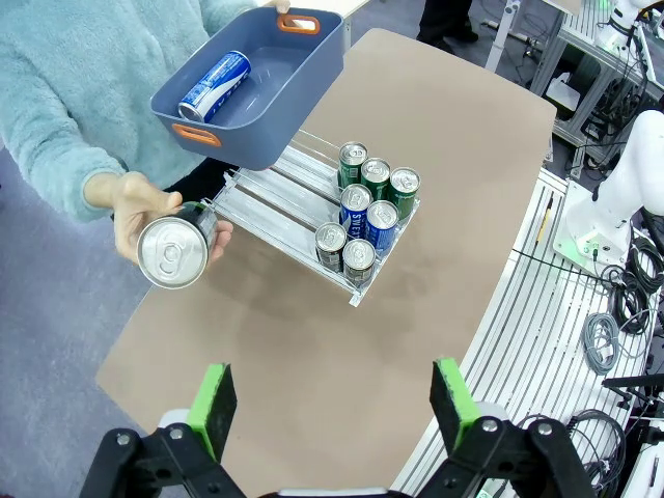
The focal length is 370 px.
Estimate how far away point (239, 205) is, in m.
0.763
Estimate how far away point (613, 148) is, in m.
1.652
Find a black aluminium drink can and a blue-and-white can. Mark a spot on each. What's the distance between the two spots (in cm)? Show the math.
Black aluminium drink can: at (330, 233), depth ≈ 60.2 cm
Blue-and-white can: at (213, 90), depth ≈ 51.4 cm
Difference in the image plane ≈ 28.1 cm
Depth difference = 60.2 - 51.4 = 8.8 cm
Straight-line distance = sqrt(difference in the image plane^2 + depth difference^2) = sqrt(28.1^2 + 8.8^2) = 29.4 cm
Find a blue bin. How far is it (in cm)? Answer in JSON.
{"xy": [245, 134], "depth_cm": 43.9}
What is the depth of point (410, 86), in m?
0.887
